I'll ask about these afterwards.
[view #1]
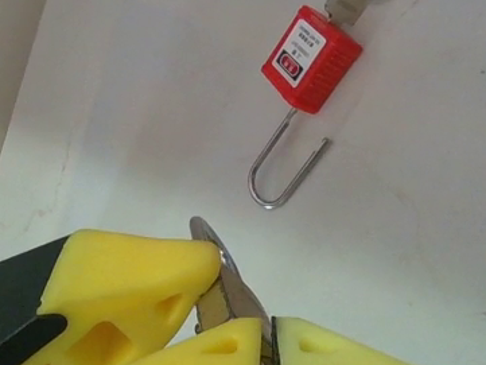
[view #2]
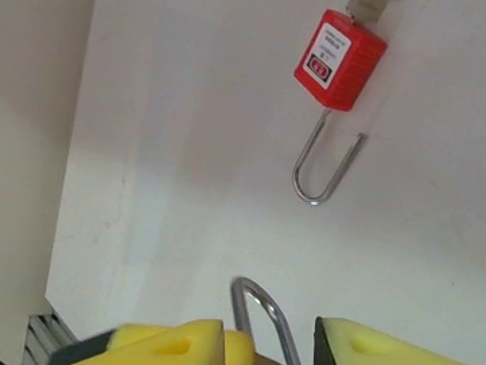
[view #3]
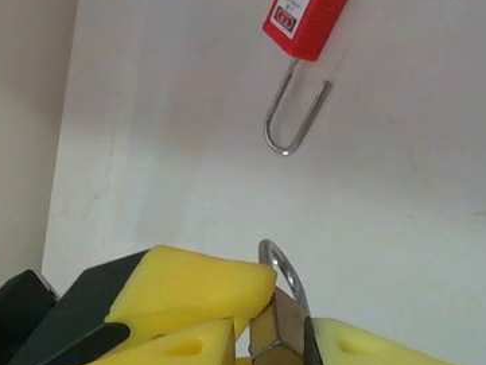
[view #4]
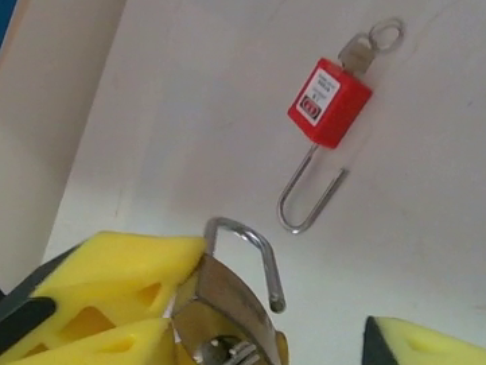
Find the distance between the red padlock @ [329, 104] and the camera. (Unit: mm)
approximately 318 millimeters
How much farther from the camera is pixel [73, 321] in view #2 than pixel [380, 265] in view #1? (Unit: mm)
397 millimeters
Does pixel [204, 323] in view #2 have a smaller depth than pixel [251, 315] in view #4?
yes
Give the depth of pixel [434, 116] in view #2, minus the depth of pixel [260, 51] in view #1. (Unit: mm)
-79 millimeters
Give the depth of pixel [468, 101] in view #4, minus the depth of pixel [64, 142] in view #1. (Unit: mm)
-272 millimeters
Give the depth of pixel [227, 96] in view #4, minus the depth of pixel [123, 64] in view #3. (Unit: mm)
-104 millimeters
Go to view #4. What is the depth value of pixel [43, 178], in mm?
approximately 775 millimeters
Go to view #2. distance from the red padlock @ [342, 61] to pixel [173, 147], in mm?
approximately 230 millimeters
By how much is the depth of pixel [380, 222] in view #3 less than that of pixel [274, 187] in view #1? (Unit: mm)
41 millimeters
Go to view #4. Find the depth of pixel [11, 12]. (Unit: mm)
approximately 735 millimeters
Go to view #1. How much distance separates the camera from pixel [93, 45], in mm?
approximately 531 millimeters
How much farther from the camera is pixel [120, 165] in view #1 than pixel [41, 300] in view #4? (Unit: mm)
323 millimeters
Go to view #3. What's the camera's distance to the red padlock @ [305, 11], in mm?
approximately 288 millimeters
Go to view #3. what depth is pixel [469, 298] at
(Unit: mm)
approximately 220 millimeters
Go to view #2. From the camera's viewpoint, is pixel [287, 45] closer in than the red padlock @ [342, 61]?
no
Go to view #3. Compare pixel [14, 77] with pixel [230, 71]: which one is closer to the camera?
pixel [230, 71]
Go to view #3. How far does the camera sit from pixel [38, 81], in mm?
approximately 750 millimeters
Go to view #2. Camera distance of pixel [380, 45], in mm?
approximately 280 millimeters
